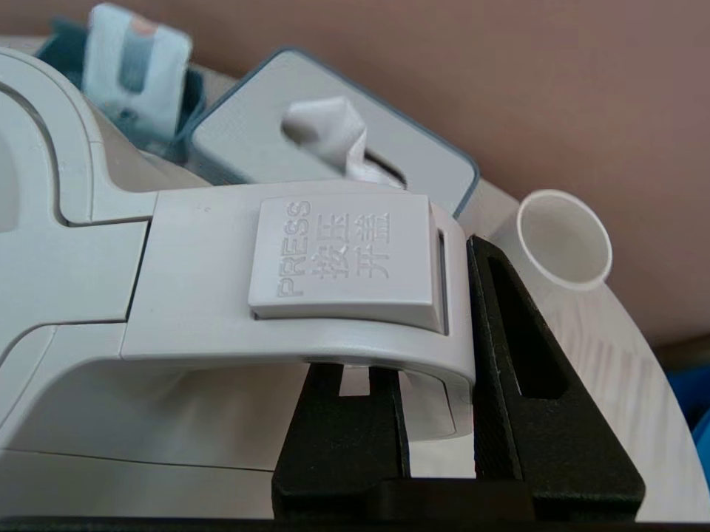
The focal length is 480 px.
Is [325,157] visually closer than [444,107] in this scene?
Yes

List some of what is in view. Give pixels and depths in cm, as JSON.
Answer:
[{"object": "white tumbler", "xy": [566, 237], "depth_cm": 33.9}, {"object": "teal tissue box", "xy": [246, 128], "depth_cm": 30.6}]

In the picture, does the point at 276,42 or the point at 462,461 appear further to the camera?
the point at 276,42

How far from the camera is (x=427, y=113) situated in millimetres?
428

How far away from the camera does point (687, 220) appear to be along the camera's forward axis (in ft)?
1.498

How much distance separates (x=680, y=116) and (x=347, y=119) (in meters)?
0.272

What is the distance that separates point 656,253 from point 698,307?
0.474 feet

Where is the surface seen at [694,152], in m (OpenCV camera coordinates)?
(0.293, -0.098, 0.387)

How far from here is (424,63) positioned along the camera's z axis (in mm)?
385

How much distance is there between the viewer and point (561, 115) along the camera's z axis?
39.3 centimetres

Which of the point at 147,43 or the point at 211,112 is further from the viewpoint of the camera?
the point at 147,43

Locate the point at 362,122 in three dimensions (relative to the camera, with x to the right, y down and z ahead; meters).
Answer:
(0.006, -0.095, 0.316)

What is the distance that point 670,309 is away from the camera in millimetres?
608

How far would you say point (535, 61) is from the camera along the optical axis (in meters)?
0.357

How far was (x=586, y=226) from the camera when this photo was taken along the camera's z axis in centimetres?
32.9

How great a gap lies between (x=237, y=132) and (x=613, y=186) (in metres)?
0.356

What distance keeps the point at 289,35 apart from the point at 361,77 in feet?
0.219

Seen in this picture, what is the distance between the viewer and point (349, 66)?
0.406 meters
